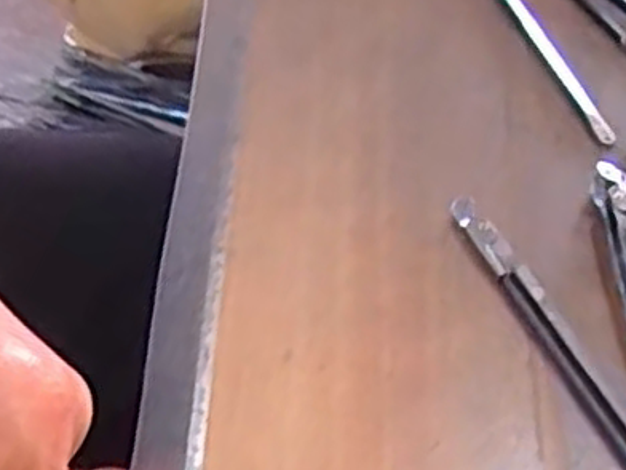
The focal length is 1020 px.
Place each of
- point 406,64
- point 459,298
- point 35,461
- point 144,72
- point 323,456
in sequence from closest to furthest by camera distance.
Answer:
point 35,461 → point 323,456 → point 459,298 → point 406,64 → point 144,72

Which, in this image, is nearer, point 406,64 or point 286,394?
point 286,394

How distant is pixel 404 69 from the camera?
335 millimetres

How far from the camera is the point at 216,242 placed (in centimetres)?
28.8

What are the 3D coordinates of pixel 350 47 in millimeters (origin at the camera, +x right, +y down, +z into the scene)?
(13, -63, 342)

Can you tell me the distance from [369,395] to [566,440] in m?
0.050

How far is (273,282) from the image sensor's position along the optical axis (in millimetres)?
280

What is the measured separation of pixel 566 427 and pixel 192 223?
0.117 metres

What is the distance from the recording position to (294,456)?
0.804 ft

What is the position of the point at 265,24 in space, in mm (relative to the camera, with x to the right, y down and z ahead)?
(-16, -71, 348)

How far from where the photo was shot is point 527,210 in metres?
0.288

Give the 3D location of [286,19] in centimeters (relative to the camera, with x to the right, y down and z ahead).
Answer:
(-0.9, -7.3, 35.1)

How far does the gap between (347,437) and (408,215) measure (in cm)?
7.5

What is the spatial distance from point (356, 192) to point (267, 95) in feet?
0.165

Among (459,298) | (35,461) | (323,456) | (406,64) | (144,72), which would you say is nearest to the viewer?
(35,461)

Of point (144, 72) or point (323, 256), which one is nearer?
point (323, 256)

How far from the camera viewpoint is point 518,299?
0.268 meters

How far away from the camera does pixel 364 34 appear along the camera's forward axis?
345 millimetres

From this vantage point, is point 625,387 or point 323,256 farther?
point 323,256

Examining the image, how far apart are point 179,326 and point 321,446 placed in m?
0.051

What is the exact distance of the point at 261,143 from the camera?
1.023 ft

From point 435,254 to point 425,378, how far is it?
0.131 ft

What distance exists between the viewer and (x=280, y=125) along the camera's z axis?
0.322 m
